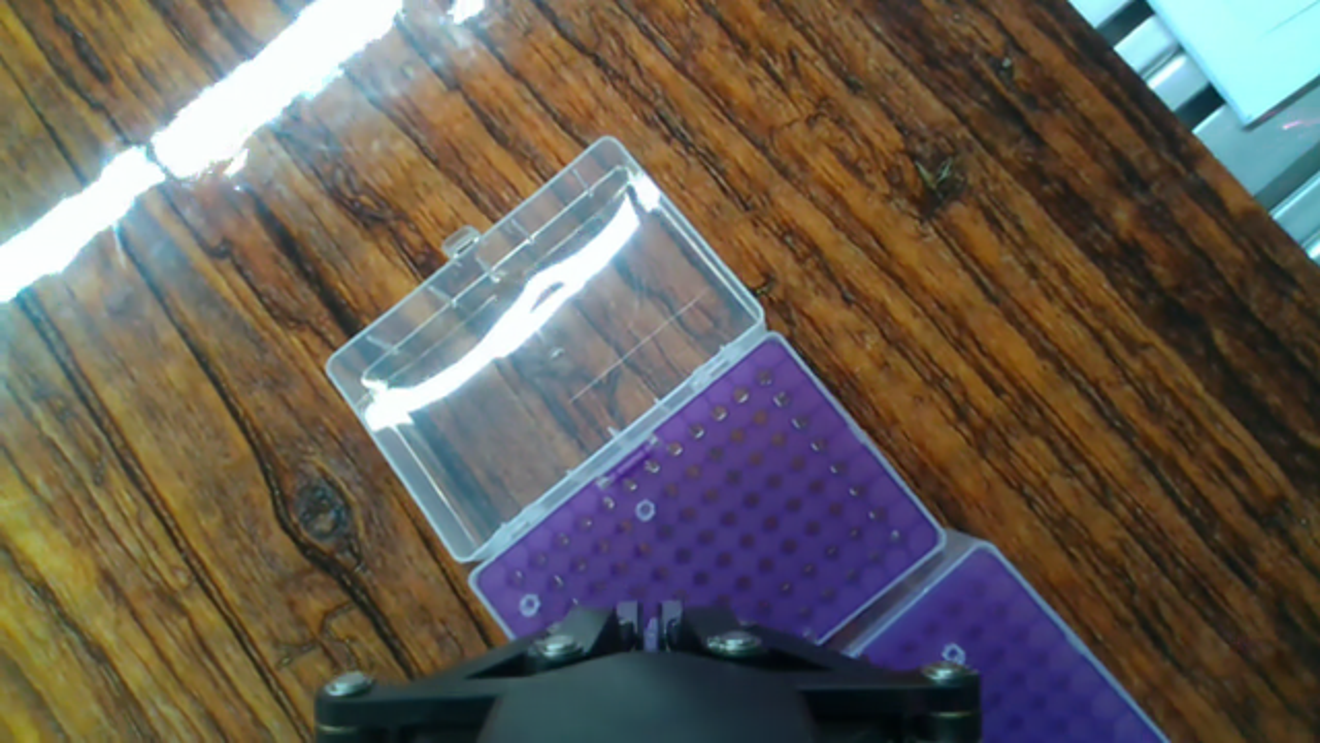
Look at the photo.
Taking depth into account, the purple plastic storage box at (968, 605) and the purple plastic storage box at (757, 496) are 6.9 cm apart.
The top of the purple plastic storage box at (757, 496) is 4.6 cm above the work surface.
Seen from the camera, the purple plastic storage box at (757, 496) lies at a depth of 28.1 cm.
